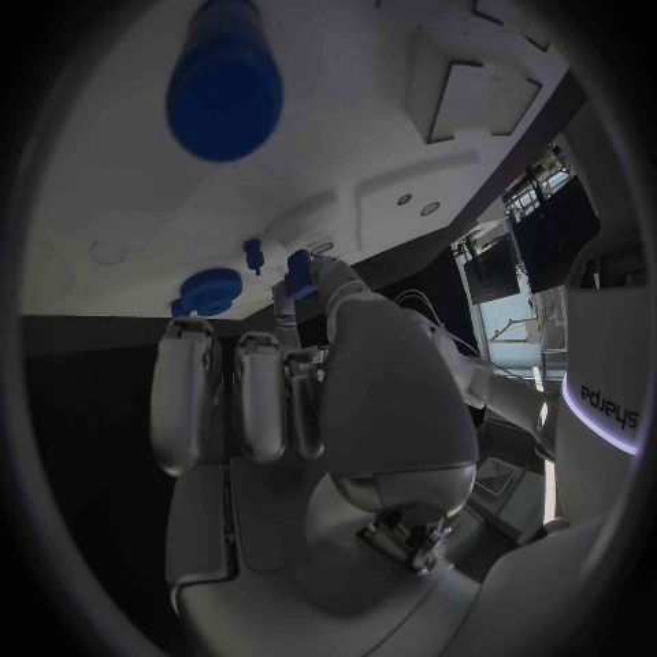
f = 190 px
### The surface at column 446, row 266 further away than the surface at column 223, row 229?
yes

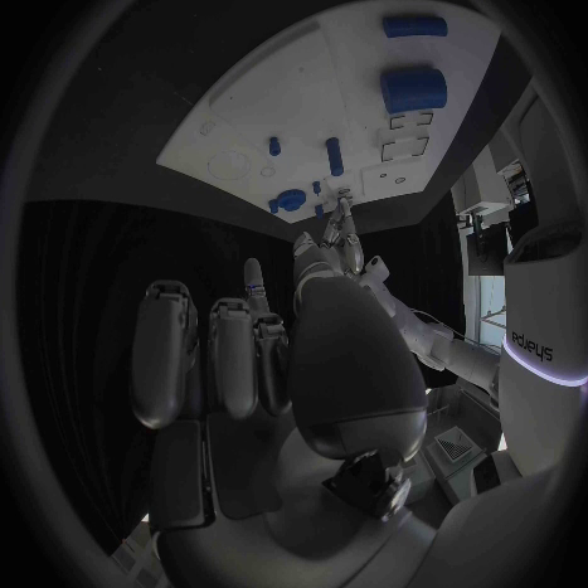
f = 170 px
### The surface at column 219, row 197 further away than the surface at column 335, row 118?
yes

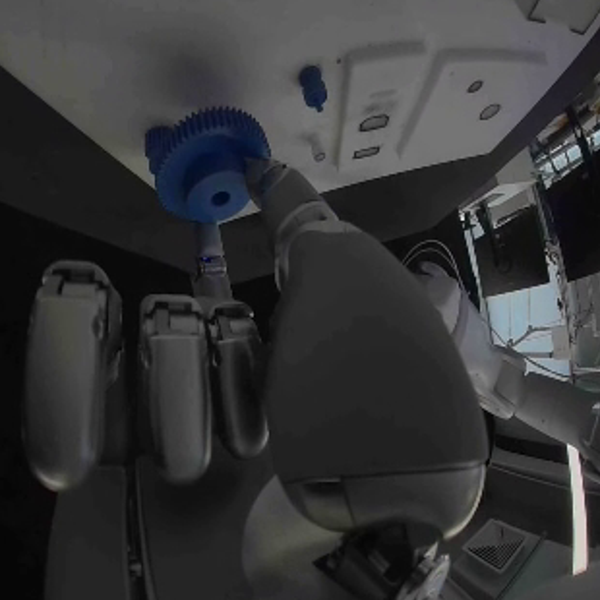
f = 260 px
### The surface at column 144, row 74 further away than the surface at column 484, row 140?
no

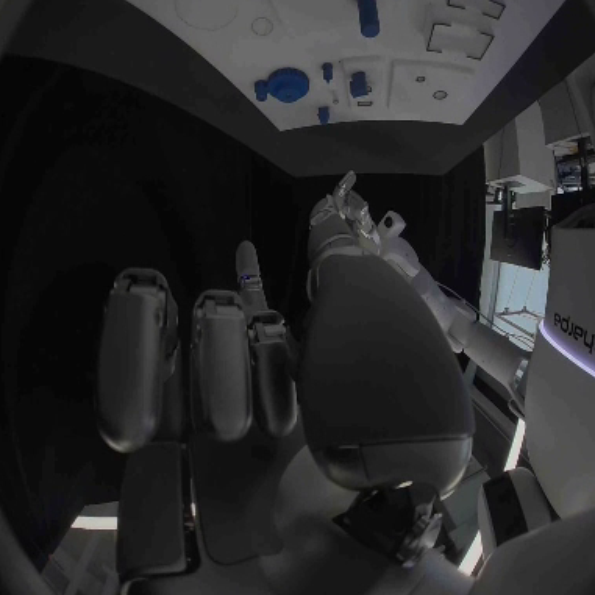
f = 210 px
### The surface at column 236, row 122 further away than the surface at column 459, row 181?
no

